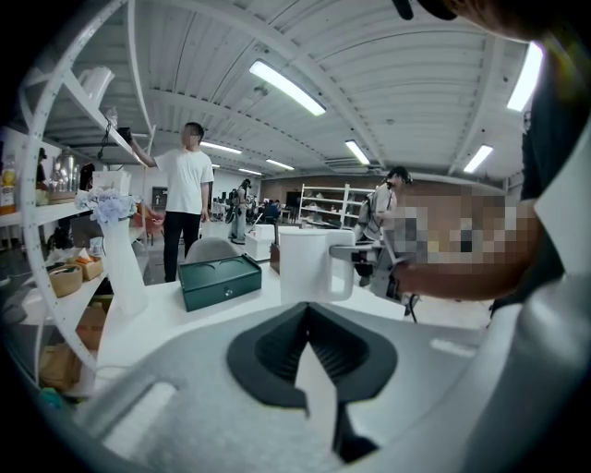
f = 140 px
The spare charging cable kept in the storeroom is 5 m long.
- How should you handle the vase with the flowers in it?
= Grip it gently and keep it upright.
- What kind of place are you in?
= You are in a large indoor workspace with shelves, tables and long ceiling lights.
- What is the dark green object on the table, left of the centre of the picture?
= It is a rectangular green box with a small clasp on its front.
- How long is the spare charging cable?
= 5 m
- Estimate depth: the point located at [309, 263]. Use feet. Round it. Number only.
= 1
